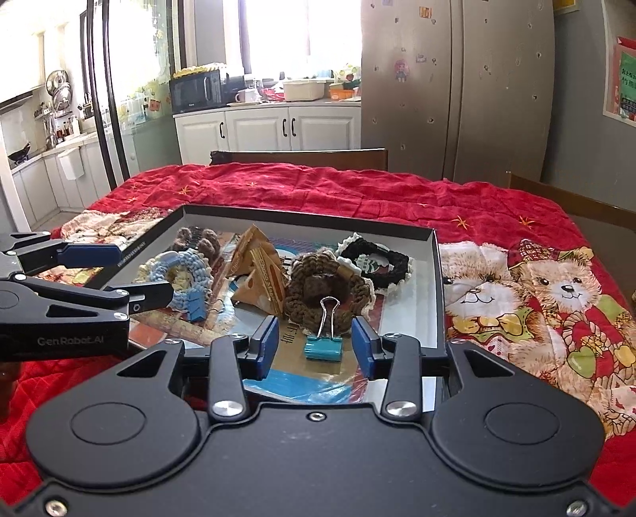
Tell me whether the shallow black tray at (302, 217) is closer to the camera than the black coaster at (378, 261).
No.
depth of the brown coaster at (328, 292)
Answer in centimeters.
Around 24.1 cm.
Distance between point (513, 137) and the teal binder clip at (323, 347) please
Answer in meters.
Around 1.353 m.
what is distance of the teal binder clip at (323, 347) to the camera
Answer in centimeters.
Around 20.4 cm.
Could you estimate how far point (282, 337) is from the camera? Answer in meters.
Around 0.226 m.
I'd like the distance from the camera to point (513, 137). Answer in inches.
Around 41.3 in.
